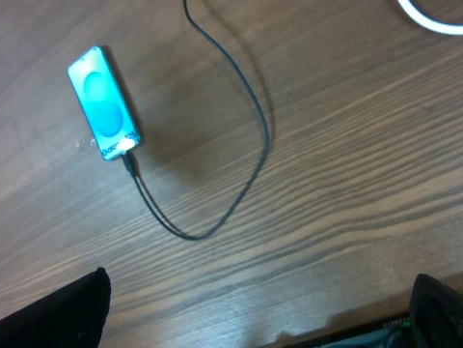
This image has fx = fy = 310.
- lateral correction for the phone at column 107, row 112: Left
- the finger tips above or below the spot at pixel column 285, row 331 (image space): Above
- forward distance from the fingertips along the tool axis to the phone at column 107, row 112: 34.4 cm
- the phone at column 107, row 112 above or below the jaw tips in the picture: Above
